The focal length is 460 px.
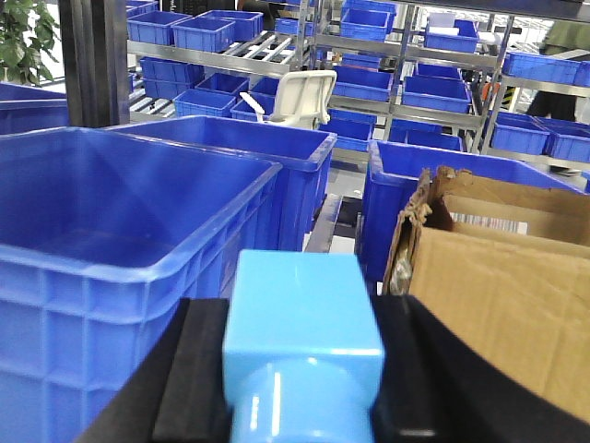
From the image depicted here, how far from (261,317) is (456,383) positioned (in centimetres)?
3.7

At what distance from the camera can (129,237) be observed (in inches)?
27.44

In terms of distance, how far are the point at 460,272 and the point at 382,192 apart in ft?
1.11

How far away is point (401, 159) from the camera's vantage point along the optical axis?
3.463ft

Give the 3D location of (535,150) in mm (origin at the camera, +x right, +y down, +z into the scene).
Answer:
(1514, -345, 2858)

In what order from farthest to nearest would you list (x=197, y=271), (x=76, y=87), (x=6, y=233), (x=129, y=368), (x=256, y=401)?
1. (x=76, y=87)
2. (x=6, y=233)
3. (x=197, y=271)
4. (x=129, y=368)
5. (x=256, y=401)

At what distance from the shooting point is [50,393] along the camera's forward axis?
0.31 metres

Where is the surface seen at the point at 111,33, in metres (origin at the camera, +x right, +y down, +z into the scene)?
(-0.345, -0.324, 0.856)

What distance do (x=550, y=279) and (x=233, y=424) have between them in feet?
1.04

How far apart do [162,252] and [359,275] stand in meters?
0.60

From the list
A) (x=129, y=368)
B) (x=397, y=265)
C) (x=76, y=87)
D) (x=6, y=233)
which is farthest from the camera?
(x=76, y=87)

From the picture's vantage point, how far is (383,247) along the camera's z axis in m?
0.70

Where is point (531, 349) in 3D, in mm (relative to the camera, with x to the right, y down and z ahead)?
(178, 108, 341)

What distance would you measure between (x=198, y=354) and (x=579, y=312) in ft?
1.09

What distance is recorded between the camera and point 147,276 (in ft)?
0.85

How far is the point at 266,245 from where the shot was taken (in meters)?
0.71

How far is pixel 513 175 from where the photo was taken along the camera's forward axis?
1.01 metres

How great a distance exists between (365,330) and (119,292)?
0.699 feet

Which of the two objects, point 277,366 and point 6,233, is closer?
point 277,366

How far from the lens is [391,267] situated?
0.38m

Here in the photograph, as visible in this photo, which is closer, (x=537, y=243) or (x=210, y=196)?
(x=537, y=243)

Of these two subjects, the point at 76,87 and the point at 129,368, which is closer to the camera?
the point at 129,368

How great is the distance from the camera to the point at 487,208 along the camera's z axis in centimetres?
61.1
